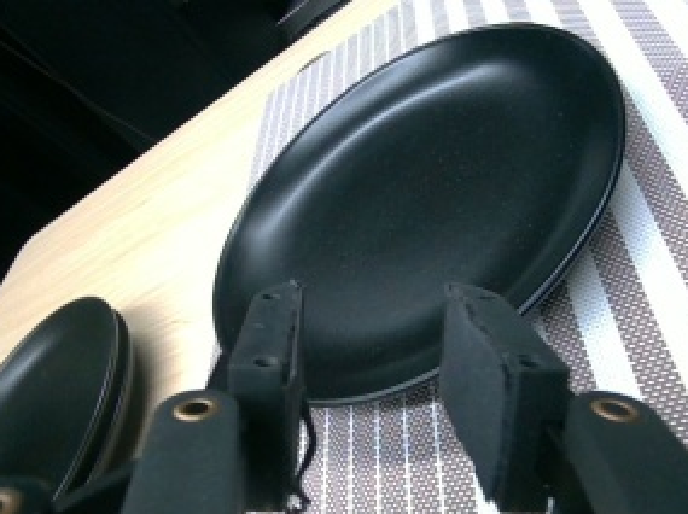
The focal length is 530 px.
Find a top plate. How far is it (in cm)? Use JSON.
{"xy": [440, 184], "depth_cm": 25.7}
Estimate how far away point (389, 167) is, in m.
0.289
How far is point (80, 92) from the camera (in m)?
1.688
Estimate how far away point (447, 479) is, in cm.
18.1
